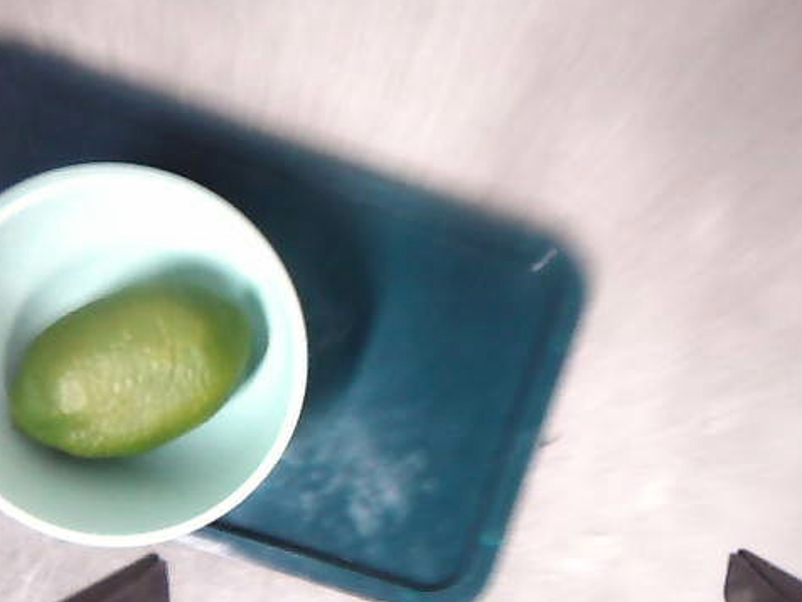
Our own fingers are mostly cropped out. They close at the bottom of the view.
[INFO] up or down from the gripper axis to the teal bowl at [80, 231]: Up.
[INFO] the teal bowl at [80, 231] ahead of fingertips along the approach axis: 15 cm.
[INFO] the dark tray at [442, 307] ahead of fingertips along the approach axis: 19 cm.
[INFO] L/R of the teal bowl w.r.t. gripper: Left.
